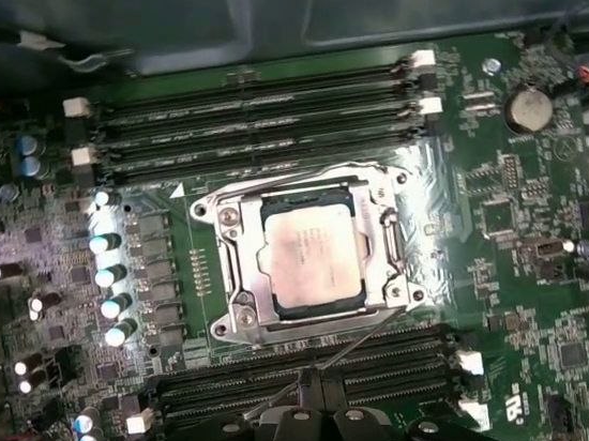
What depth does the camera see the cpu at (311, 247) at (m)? 0.192 m
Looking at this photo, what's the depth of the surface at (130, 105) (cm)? 18.8 cm
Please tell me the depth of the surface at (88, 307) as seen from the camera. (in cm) 19.3 cm
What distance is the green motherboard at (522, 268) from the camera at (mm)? 208 mm
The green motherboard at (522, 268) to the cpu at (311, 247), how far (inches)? 4.2 in
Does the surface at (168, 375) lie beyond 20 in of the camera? No
